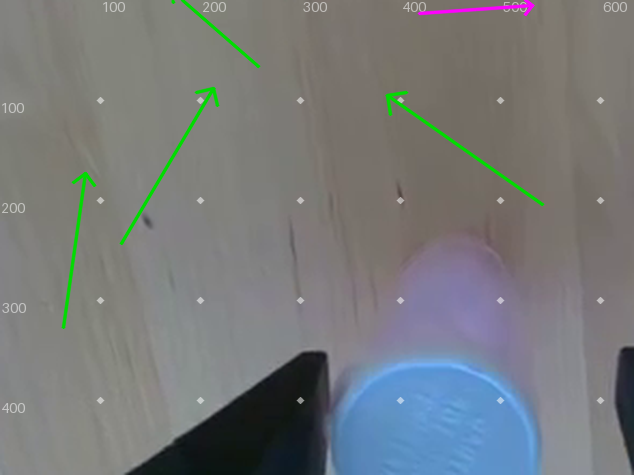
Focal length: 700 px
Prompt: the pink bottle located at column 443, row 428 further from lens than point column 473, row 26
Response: no

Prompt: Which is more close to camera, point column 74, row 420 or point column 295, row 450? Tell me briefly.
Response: Point column 295, row 450 is nearer.

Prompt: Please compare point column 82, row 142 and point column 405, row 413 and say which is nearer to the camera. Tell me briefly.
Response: The nearer one is point column 405, row 413.

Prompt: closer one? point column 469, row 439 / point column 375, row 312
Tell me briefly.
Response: Going with point column 469, row 439.

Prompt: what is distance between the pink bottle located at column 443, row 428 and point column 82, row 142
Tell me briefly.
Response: roughly 10.5cm

